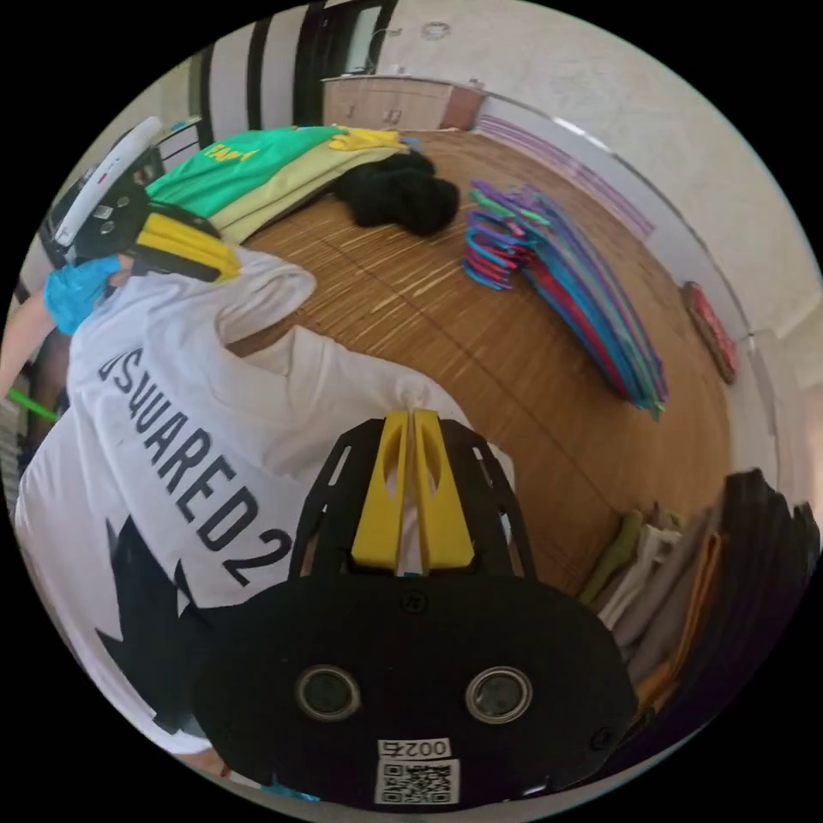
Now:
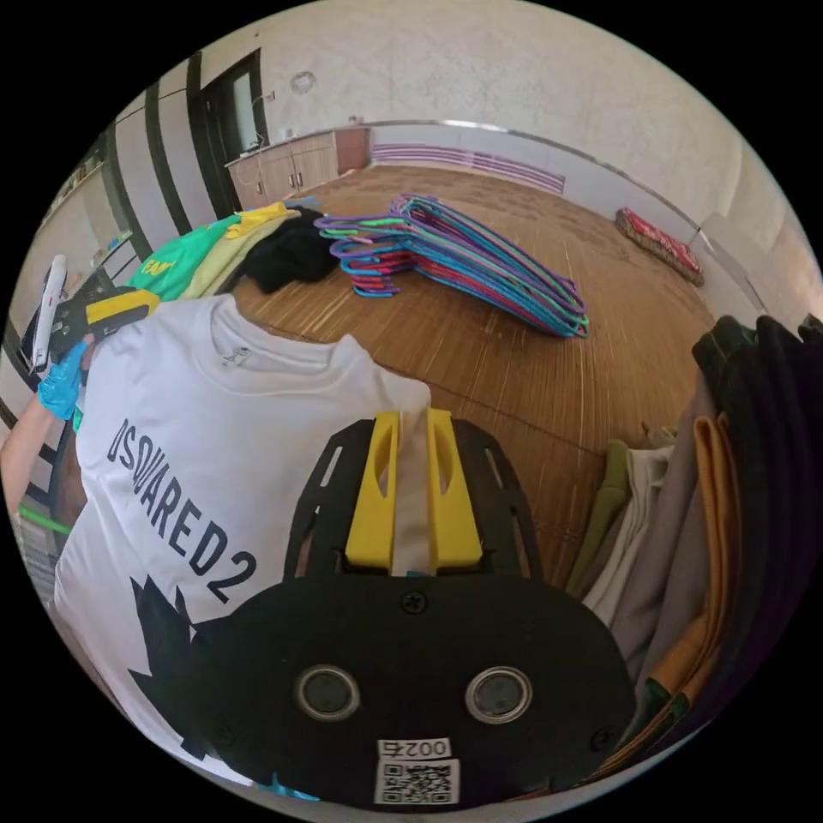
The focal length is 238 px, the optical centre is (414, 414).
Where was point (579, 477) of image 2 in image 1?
[600, 530]
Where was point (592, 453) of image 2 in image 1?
[616, 513]
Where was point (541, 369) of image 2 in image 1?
[604, 424]
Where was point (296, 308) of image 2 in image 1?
[394, 258]
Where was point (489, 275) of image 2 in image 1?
[604, 324]
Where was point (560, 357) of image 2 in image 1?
[619, 418]
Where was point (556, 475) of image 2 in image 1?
[588, 523]
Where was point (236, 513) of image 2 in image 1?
[290, 492]
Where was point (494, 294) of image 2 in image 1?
[592, 337]
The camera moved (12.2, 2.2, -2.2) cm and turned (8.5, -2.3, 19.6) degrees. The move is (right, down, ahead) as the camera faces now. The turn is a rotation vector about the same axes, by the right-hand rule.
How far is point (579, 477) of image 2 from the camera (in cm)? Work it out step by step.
Match in image 1: (600, 530)
Lens distortion: too large to triangulate
Depth by eye ≈ 24.7 cm
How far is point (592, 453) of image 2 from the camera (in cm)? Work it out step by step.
Match in image 1: (616, 513)
Lens distortion: too large to triangulate
Depth by eye ≈ 26.2 cm
